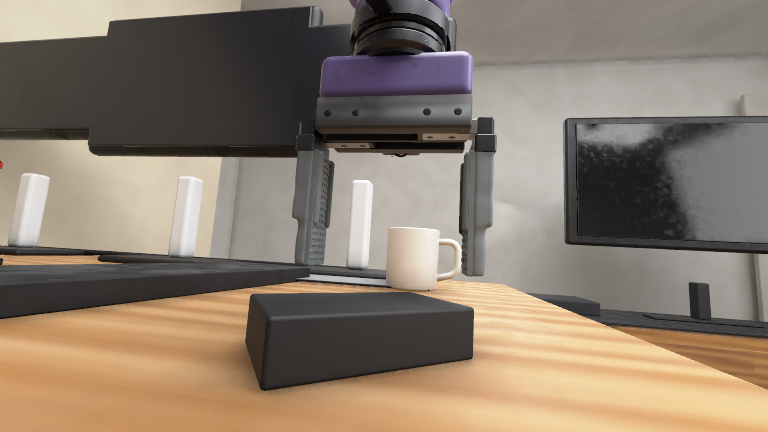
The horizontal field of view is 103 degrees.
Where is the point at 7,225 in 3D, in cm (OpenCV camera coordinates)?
(-123.9, 3.1, 101.4)

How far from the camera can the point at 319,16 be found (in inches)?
29.93

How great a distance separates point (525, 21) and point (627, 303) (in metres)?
2.46

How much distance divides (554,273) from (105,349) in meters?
3.06

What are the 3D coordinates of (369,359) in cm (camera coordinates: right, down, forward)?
(-0.7, 6.4, 13.8)

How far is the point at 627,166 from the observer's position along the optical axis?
1.74 meters

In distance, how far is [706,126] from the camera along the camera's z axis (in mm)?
1703

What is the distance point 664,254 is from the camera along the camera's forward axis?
2.59 m

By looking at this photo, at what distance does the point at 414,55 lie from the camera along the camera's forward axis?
18.7 cm

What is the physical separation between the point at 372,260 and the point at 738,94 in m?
3.52

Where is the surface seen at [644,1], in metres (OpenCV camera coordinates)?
(1.862, -1.533, 2.202)

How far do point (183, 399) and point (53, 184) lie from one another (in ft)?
5.07

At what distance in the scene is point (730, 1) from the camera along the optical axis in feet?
7.09

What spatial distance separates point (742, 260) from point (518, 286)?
1.75 m

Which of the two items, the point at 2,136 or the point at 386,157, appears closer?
the point at 2,136

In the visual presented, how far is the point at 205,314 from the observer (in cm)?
23.9

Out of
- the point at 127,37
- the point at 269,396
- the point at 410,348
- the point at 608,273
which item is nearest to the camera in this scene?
the point at 269,396

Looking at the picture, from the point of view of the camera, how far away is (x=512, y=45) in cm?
273.0

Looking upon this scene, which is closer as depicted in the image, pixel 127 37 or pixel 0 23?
pixel 127 37

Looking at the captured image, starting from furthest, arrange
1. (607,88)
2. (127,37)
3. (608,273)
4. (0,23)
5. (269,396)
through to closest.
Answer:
1. (607,88)
2. (608,273)
3. (0,23)
4. (127,37)
5. (269,396)

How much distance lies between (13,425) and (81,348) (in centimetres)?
7.4

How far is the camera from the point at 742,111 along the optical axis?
8.448 feet

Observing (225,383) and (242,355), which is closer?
(225,383)
